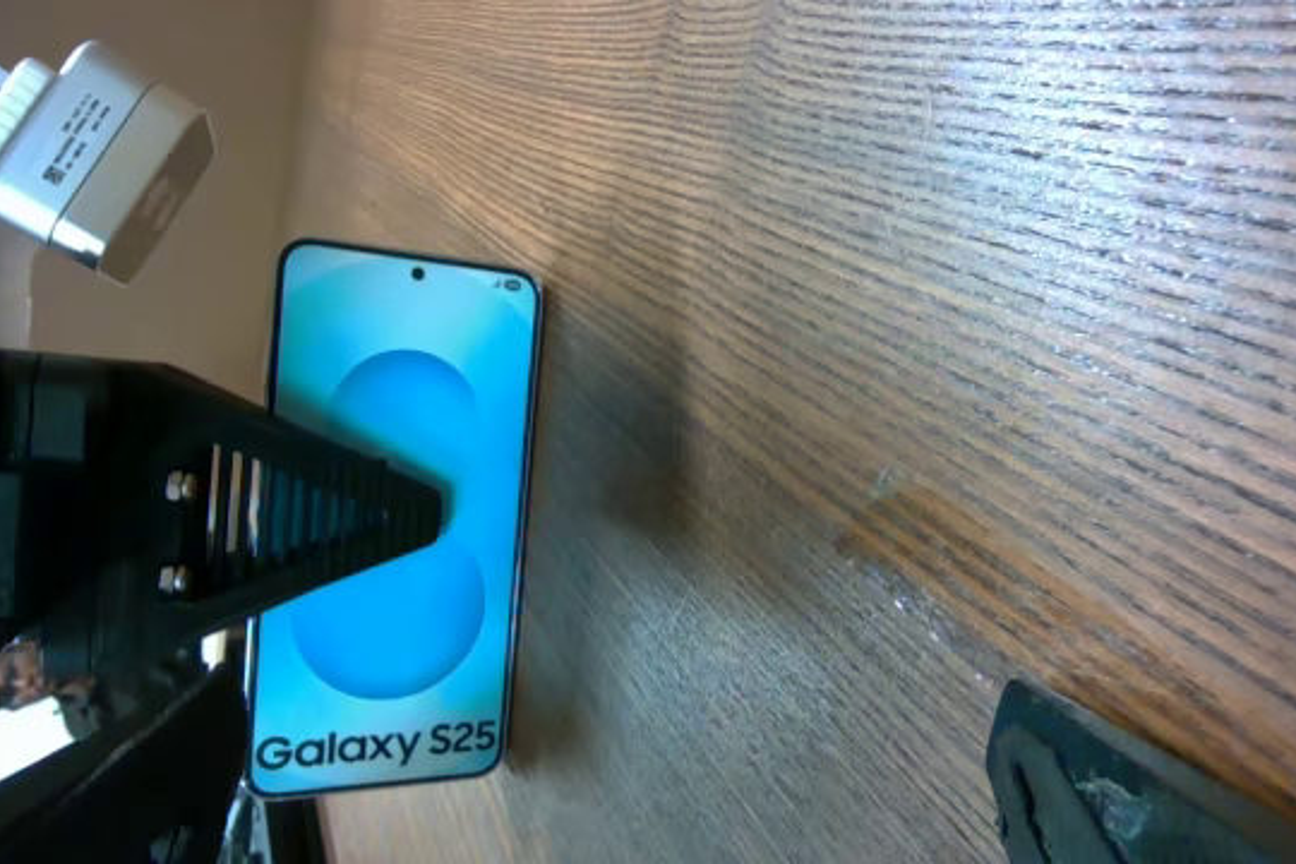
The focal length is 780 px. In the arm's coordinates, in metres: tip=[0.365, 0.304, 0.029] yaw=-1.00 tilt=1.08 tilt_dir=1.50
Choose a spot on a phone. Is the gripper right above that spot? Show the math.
Phone: at (406, 327)
Spot straight below the gripper: (858, 680)
Offset right in the picture ≈ -0.111 m
Offset up in the picture ≈ 0.075 m
Picture right, in the arm's axes = (cos(yaw), sin(yaw)) = (cos(-1.00), sin(-1.00)) = (0.540, -0.841)
Picture up, in the arm's axes = (-sin(yaw), cos(yaw)) = (0.841, 0.540)
Move = offset right * picture right + offset up * picture up = -0.111 * (0.540, -0.841) + 0.075 * (0.841, 0.540) = (0.003, 0.134) m
Goal = tip + move = (0.365, 0.304) + (0.003, 0.134) = (0.368, 0.438) m
Length of the move = sqrt(0.003^2 + 0.134^2) = 0.134 m
Lined up (within 0.02 m)? 0.134 >= 0.02, so no
